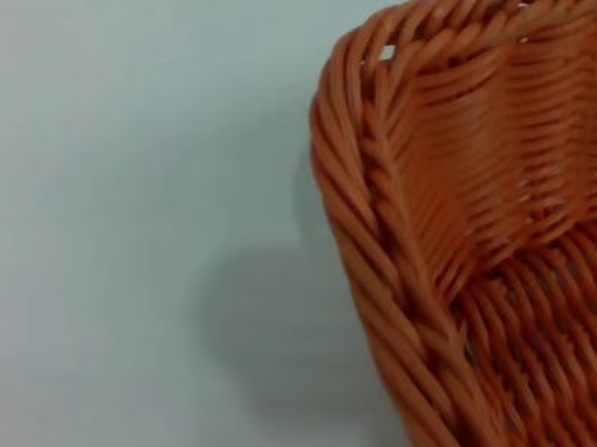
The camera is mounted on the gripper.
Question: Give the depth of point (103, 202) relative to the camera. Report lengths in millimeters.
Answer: 322

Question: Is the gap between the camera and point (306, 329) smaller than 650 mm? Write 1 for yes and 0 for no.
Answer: 1

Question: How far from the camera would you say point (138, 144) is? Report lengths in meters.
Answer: 0.329

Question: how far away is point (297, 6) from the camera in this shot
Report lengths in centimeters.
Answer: 34.8

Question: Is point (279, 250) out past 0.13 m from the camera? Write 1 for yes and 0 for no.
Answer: 1

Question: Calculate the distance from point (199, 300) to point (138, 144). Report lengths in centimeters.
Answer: 6.1

